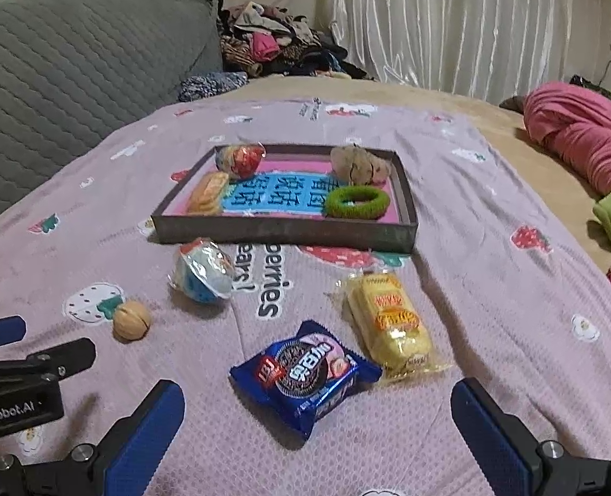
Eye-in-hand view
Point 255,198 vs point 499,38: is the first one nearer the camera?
yes
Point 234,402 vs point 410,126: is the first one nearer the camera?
yes
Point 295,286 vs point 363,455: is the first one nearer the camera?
no
